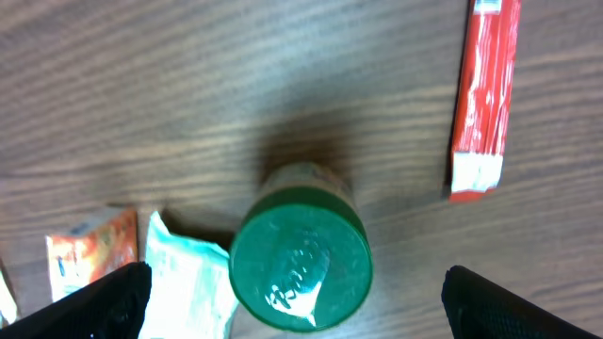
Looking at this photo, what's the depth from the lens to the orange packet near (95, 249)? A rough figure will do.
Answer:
7 inches.
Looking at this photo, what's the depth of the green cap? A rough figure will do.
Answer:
5 inches.
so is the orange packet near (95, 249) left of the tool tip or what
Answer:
Yep.
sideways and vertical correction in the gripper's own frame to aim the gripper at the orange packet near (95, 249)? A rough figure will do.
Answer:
Left by 5 inches; down by 2 inches.
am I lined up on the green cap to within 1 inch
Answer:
Yep.
